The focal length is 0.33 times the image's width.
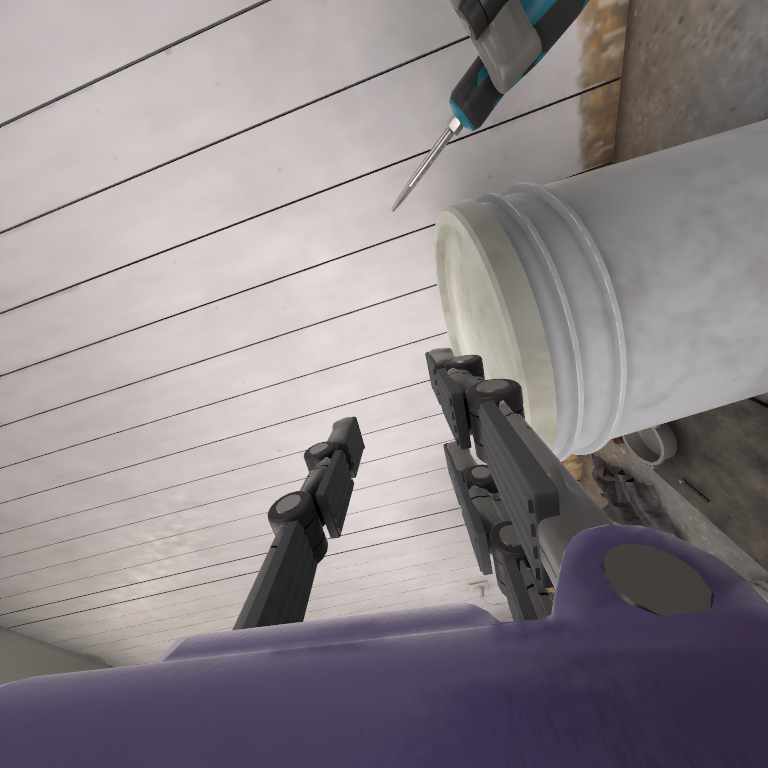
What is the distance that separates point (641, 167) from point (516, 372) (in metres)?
0.201

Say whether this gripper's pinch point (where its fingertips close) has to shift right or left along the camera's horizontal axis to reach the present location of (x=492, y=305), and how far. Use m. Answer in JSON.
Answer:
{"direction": "right", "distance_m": 0.086}

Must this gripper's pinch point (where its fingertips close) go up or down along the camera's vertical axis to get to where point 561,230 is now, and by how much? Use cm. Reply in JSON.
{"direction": "up", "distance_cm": 14.1}

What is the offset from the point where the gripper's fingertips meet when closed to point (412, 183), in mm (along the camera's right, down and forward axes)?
(13, -168, 59)

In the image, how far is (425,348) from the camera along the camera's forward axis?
0.674m

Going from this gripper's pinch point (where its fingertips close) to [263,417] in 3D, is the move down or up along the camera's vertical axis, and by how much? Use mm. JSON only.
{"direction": "down", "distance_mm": 58}

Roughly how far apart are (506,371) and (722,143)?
23.9 centimetres

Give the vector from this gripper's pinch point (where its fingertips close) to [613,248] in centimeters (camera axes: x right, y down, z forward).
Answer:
(15.3, -12.3, 6.0)

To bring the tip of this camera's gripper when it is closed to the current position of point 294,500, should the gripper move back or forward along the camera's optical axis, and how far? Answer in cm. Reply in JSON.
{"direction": "back", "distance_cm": 4.5}

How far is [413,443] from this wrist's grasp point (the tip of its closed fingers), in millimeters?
711

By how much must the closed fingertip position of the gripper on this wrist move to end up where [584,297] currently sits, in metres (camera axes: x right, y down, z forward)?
(0.132, -0.089, 0.058)

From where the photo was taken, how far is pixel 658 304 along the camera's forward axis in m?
0.200

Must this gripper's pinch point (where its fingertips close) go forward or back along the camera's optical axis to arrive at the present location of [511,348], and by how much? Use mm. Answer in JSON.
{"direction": "forward", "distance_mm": 61}

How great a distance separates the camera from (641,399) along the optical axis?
0.227 m

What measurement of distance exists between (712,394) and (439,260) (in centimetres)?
30.4

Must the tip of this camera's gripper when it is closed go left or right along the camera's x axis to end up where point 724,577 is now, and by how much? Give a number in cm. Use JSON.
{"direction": "right", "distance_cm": 2.4}

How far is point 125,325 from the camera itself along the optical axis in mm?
607

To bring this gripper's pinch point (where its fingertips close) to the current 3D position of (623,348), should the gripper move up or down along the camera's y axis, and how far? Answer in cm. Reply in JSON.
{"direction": "up", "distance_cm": 5.3}

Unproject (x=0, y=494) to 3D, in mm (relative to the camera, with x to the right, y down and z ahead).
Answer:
(-1121, 323, 852)

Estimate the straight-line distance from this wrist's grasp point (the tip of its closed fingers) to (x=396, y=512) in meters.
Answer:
0.960
